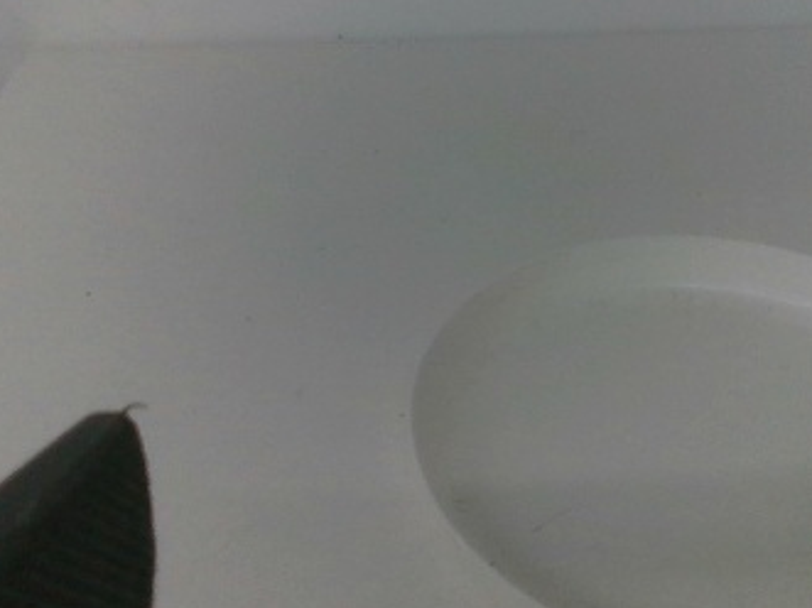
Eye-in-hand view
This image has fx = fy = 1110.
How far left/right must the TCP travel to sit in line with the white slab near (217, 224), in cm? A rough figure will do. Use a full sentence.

Centering the tool tip on the white slab near (217, 224) calls for a sideways translation of 10 centimetres left.

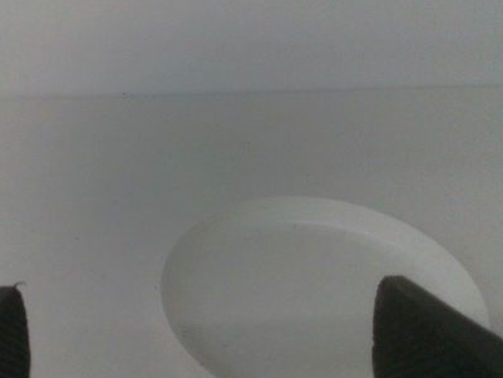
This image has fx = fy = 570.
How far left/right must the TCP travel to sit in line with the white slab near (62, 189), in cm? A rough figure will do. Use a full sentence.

Centering the tool tip on the white slab near (62, 189) calls for a sideways translation of 10 centimetres left.

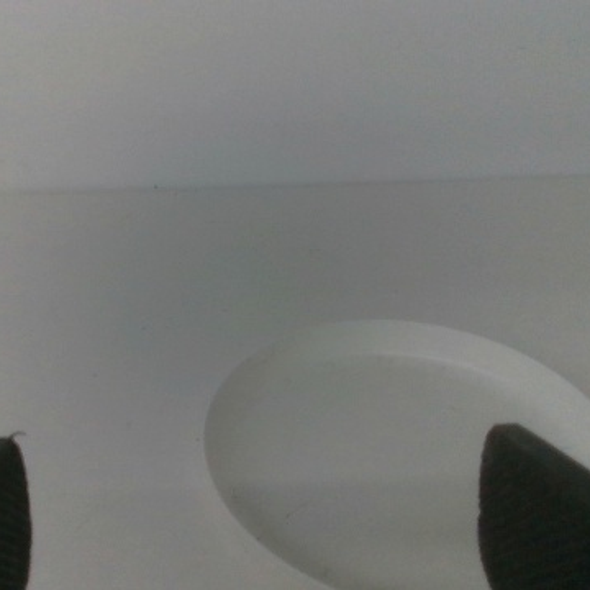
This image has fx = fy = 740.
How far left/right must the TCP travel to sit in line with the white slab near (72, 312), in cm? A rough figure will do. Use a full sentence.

Centering the tool tip on the white slab near (72, 312) calls for a sideways translation of 10 centimetres left.

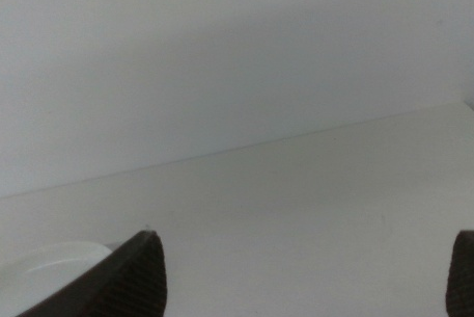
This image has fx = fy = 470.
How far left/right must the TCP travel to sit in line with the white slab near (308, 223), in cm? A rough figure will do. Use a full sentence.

Centering the tool tip on the white slab near (308, 223) calls for a sideways translation of 2 centimetres right.

